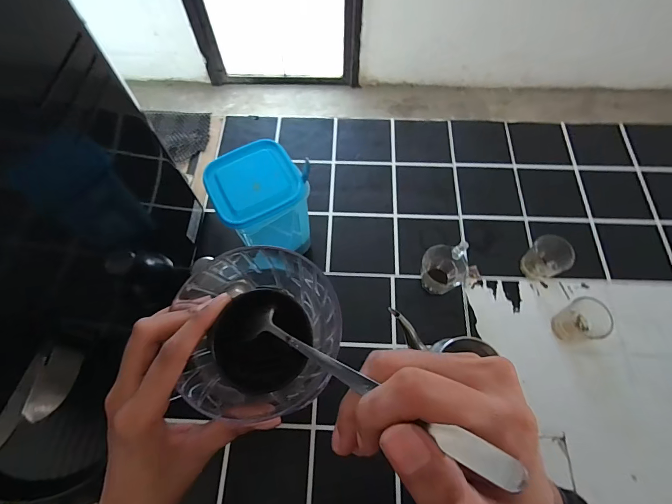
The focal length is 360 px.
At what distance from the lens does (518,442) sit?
134 mm

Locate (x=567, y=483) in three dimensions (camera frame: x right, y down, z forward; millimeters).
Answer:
(261, 261, 409)

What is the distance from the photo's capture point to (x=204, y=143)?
634mm

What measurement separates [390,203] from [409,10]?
1702 millimetres

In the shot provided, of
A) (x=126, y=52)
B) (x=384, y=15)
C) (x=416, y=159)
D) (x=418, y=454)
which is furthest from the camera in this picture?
(x=126, y=52)

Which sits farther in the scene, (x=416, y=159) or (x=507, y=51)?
(x=507, y=51)

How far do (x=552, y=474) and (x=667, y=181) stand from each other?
56.2cm

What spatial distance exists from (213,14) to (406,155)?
180.0 centimetres

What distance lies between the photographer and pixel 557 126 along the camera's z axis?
649 mm

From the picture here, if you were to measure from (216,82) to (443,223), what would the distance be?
208.4cm

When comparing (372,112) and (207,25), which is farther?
(372,112)

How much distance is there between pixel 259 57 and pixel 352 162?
5.937 ft

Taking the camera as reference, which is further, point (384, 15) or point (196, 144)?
point (384, 15)

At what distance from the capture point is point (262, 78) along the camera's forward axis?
2178 millimetres

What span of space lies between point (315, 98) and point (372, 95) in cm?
34.6

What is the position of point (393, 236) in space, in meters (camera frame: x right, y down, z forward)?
(0.086, -0.023, 0.547)

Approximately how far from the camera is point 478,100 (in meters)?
2.17

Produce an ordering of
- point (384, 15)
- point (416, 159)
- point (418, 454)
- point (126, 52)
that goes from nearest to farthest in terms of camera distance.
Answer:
point (418, 454)
point (416, 159)
point (384, 15)
point (126, 52)

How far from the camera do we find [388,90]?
7.138ft

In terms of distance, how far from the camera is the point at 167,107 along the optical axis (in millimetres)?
2071

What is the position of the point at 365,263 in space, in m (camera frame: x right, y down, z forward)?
(0.043, 0.017, 0.530)

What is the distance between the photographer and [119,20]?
1.94 metres

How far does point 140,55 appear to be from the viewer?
2.08 metres
